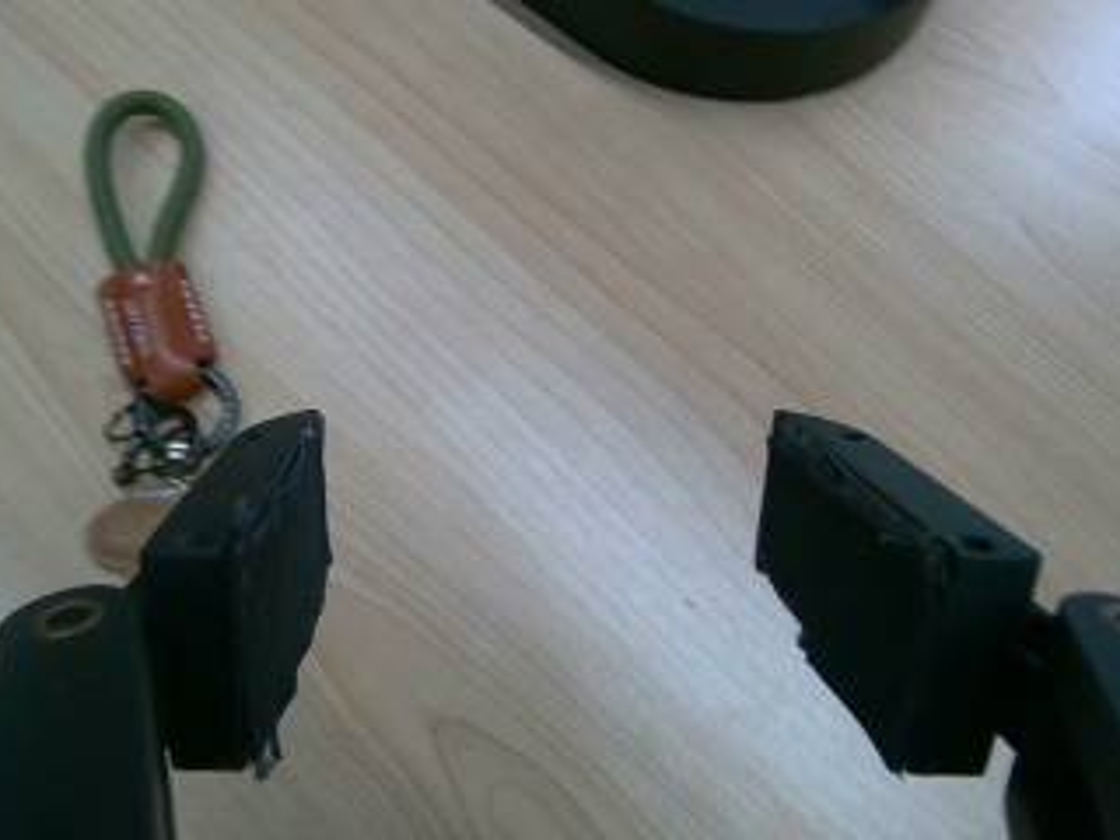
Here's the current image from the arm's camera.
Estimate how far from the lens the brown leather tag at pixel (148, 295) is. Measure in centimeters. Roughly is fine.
21 centimeters.
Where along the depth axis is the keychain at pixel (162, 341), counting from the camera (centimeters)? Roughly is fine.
21 centimeters.
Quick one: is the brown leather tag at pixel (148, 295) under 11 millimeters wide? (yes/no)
No.
